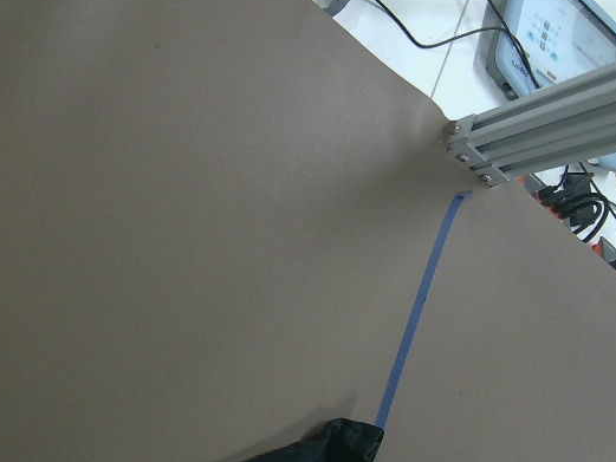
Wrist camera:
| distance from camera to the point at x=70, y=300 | 314 millimeters |
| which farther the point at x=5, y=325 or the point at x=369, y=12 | The point at x=369, y=12 |
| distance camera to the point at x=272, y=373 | 374 millimeters |
